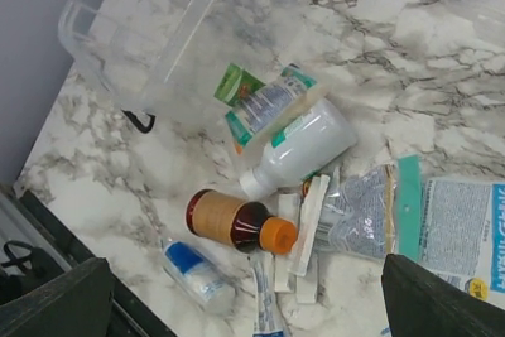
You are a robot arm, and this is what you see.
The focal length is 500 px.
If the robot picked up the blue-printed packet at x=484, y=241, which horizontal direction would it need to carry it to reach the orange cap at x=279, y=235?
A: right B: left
B: left
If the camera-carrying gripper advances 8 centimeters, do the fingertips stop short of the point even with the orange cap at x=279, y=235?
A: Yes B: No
A: Yes
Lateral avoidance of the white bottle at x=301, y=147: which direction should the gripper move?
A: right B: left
B: left
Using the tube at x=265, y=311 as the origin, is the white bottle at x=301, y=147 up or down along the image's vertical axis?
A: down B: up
B: up
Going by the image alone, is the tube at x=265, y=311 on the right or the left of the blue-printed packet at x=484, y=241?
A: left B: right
A: left
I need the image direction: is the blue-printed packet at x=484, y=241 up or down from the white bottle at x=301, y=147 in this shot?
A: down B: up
A: down
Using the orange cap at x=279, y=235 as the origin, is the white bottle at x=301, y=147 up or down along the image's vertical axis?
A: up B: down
A: up
